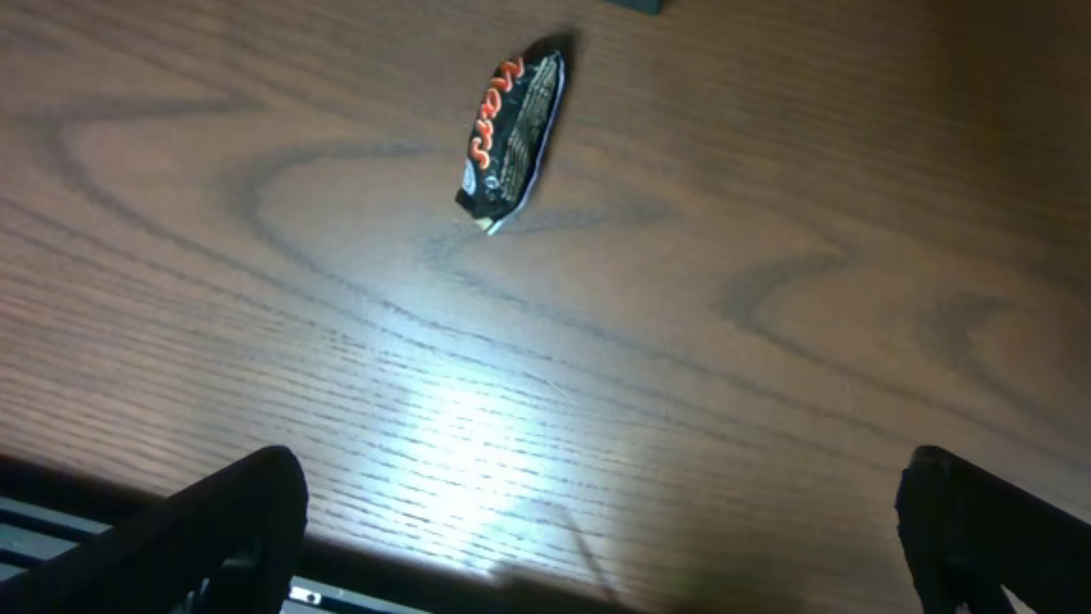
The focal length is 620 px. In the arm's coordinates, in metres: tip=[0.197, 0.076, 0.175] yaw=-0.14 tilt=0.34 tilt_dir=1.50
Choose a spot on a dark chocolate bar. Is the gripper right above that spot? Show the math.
Dark chocolate bar: at (518, 110)
Where the gripper would land: (610, 312)
Error right in the image ~ -0.037 m
Error up in the image ~ 0.087 m
Image right, in the arm's axes = (cos(yaw), sin(yaw)) = (cos(-0.14), sin(-0.14)) = (0.990, -0.140)
Image up, in the arm's axes = (-sin(yaw), cos(yaw)) = (0.140, 0.990)
Move = error right * image right + error up * image up = -0.037 * (0.990, -0.140) + 0.087 * (0.140, 0.990) = (-0.024, 0.091) m
Target = tip + move = (0.197, 0.076) + (-0.024, 0.091) = (0.173, 0.167) m
Distance to move = sqrt((-0.024)**2 + 0.091**2) = 0.094 m
Lined up (within 0.02 m)? 0.094 >= 0.02, so no
